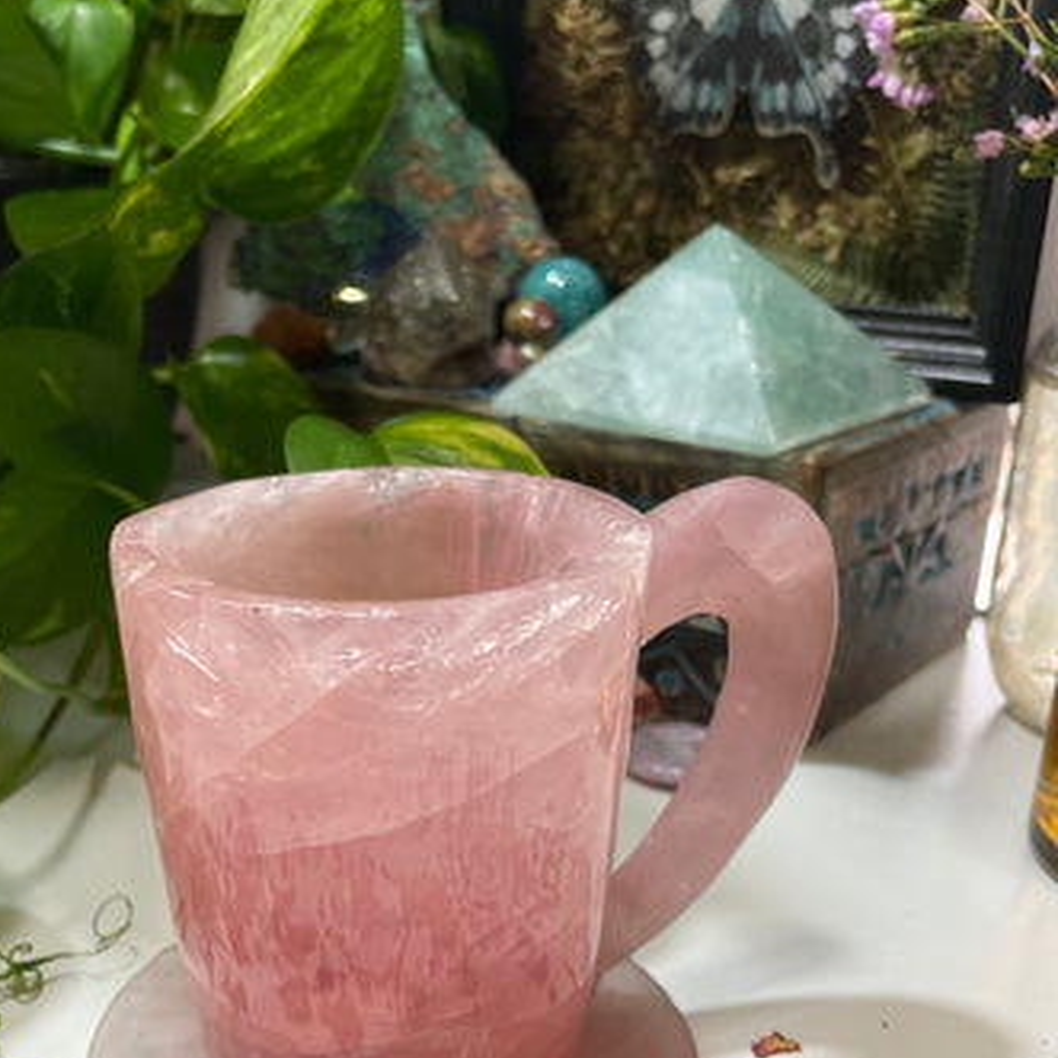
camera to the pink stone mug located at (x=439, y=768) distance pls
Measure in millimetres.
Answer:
315mm.
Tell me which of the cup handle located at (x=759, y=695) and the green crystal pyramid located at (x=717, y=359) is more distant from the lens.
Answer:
The green crystal pyramid lies farther out.
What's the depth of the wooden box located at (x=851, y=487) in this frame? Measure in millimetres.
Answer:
I'd say 461mm.
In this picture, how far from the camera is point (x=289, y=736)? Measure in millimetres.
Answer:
That's 315mm.
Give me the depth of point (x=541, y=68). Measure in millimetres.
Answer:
About 551mm from the camera.
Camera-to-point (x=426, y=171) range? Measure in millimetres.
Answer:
Around 538mm.
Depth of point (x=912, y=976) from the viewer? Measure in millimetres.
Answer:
It's about 395mm away.
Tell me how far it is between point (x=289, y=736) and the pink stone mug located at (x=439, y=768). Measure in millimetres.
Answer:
Looks like 22mm.
